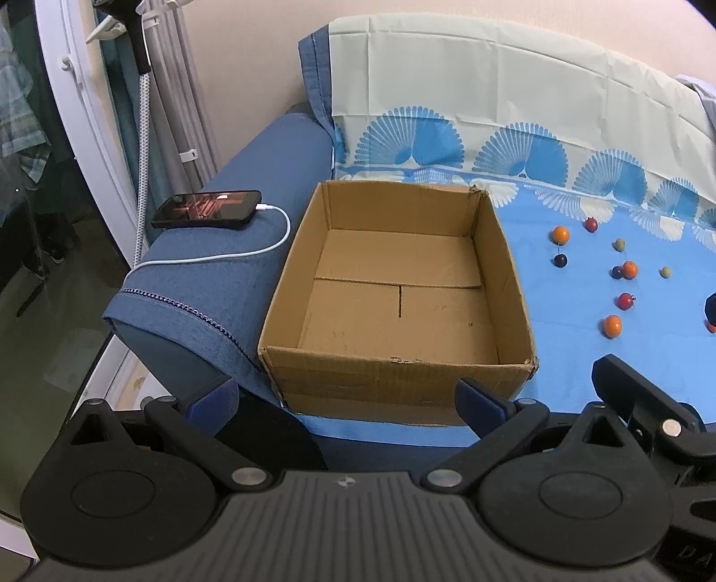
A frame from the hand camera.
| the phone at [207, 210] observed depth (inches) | 16.4 |
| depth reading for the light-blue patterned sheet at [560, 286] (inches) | 20.0 |
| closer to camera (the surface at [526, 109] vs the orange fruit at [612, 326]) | orange fruit at [612, 326] |
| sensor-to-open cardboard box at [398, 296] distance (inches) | 19.3 |
